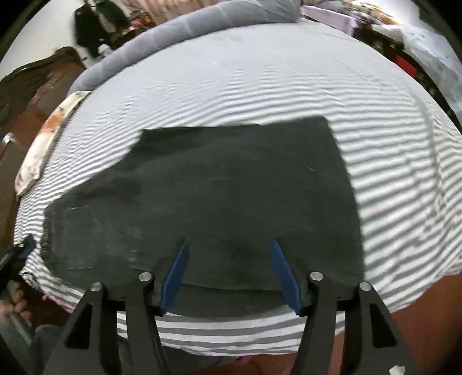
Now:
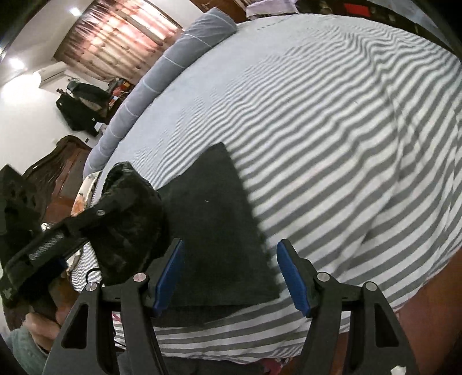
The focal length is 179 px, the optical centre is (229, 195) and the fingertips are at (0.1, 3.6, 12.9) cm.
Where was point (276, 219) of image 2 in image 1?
[368, 212]
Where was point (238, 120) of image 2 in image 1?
[329, 106]
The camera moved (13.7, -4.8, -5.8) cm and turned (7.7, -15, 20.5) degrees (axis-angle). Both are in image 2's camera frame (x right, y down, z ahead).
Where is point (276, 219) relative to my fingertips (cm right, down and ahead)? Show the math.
In image 1: (368, 212)
Lens distortion: too large to triangulate
Depth: about 16.2 cm
Right of the camera = (x - centre x) * depth / focal length = (276 - 229) * 16.2 / 179 = 4.3 cm
Down from the camera = (y - centre y) * depth / focal length = (219 - 195) * 16.2 / 179 = 2.2 cm
From the fingertips = (right, down, depth) - fingertips = (4.3, 2.2, 16.2) - (0.1, 3.6, 12.9) = (4.2, -1.4, 3.3) cm
If I closed now, would that point be between the fingertips? no
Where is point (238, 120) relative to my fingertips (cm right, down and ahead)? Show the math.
In image 1: (329, 106)
Lens distortion: too large to triangulate
Depth: about 25.4 cm
Right of the camera: about 1.4 cm
Down from the camera: about -11.5 cm
From the fingertips = (right, down, depth) - fingertips = (1.4, -11.5, 25.4) - (0.1, 3.6, 12.9) = (1.3, -15.1, 12.5) cm
If I closed now, would that point be between the fingertips? no
